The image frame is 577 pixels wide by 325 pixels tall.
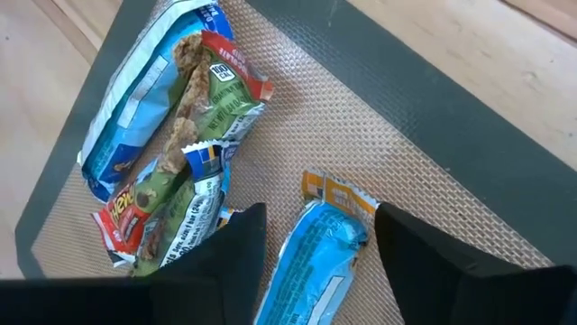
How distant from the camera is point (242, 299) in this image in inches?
2.88

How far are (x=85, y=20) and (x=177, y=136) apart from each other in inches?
5.40

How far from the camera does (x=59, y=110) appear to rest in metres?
0.206

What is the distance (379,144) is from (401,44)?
0.039 meters

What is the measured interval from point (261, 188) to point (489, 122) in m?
0.096

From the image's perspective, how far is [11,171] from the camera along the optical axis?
0.235 m

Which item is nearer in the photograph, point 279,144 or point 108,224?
point 279,144

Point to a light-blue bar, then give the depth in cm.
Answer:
[310, 257], 10.6 cm

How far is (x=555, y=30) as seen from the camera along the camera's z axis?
0.302ft

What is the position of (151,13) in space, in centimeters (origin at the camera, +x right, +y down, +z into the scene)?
(-8.0, -8.5, 16.5)

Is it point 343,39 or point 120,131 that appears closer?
point 343,39

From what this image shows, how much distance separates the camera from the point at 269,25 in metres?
0.135

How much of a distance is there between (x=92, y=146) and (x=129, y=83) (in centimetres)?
4.4

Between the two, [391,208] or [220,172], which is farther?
[220,172]

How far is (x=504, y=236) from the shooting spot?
10.0 centimetres

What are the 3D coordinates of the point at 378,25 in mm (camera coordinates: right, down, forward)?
(34, -54, 115)

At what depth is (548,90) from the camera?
9.4cm

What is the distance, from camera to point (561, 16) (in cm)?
9.1
